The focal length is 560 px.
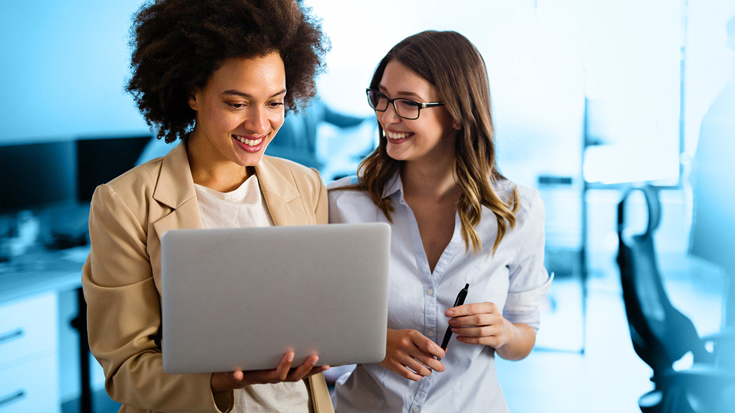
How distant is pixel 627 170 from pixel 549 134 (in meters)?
0.47

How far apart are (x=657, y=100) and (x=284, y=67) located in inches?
94.9

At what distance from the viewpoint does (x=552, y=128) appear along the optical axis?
130 inches

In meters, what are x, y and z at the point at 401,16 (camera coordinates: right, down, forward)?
(0.21, -1.20, 3.54)

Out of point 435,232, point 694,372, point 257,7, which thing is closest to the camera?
point 257,7

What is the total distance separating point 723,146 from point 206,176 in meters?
2.65

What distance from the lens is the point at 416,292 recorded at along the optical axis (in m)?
1.48

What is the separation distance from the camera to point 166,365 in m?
1.01

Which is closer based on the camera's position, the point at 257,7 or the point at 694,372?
the point at 257,7

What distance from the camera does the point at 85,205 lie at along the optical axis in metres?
3.33

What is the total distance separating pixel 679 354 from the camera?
2917mm

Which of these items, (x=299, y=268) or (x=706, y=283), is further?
(x=706, y=283)

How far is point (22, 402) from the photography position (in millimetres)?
2693

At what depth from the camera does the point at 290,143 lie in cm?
398

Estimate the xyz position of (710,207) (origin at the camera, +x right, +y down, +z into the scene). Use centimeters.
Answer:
(179, 1, 292)

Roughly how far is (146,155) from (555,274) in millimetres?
2650

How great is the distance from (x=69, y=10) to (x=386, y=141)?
2640 mm

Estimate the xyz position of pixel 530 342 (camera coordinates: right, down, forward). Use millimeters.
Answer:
(461, 385, 1583)

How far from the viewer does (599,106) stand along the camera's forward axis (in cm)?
317

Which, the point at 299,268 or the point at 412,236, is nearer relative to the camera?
the point at 299,268

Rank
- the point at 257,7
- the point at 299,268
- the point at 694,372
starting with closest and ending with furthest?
1. the point at 299,268
2. the point at 257,7
3. the point at 694,372

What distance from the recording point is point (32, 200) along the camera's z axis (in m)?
3.17

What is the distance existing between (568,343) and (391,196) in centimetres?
226
